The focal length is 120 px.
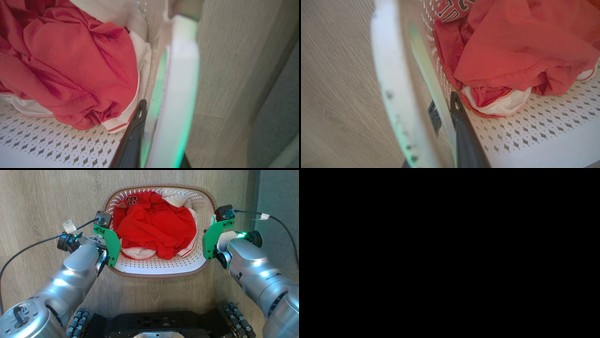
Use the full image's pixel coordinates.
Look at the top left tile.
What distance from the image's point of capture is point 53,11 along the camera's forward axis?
0.14 metres

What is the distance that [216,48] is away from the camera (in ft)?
0.56

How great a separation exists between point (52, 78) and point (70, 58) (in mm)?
33

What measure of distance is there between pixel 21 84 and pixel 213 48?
0.807ft

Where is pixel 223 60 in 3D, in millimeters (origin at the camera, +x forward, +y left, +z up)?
(174, -114, 35)

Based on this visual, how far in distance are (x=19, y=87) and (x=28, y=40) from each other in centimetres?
5.4

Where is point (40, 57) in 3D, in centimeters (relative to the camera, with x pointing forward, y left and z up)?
(13.2, 12.7, 3.0)

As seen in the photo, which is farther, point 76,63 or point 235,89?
point 235,89

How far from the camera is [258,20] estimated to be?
0.15m

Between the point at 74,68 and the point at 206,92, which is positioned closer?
the point at 74,68

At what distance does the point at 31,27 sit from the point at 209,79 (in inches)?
9.87

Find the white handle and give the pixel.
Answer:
[179,81]

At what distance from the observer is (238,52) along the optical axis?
6.59 inches

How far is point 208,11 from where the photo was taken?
156 mm

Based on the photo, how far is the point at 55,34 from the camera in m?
0.13

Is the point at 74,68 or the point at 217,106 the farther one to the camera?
the point at 217,106

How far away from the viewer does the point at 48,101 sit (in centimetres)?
12.9

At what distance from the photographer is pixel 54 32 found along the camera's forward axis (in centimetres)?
12.9
